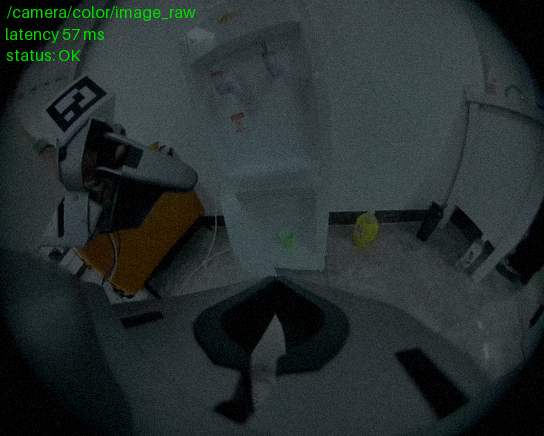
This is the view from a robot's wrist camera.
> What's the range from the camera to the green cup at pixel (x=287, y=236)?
approx. 543 mm
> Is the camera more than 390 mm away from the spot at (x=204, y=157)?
yep
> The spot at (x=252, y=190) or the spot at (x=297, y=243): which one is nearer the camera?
the spot at (x=252, y=190)
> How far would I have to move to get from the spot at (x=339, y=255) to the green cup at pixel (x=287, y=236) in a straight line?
approx. 273 mm
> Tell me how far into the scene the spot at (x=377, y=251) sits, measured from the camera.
approx. 520 mm
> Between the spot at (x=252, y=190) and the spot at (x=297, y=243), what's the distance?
approx. 352 mm
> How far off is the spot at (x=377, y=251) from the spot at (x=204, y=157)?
approx. 1011 mm
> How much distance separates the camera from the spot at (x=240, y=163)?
approx. 319 mm
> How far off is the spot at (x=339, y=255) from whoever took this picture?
approx. 562 mm
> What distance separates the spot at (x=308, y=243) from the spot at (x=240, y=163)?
approx. 430 mm
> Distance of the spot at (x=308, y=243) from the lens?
approx. 562 mm
